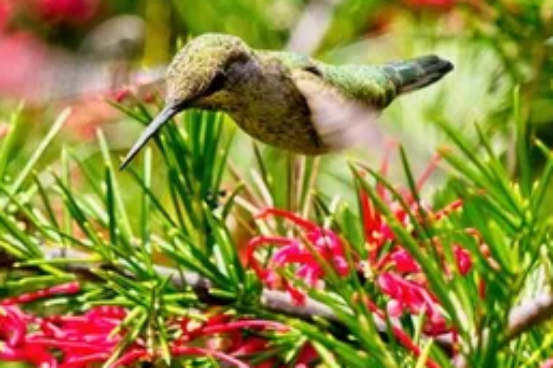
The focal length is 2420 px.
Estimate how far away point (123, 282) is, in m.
0.525
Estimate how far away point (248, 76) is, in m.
0.656
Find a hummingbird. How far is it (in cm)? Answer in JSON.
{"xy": [287, 91], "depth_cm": 67.4}
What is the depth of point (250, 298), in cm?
52.2
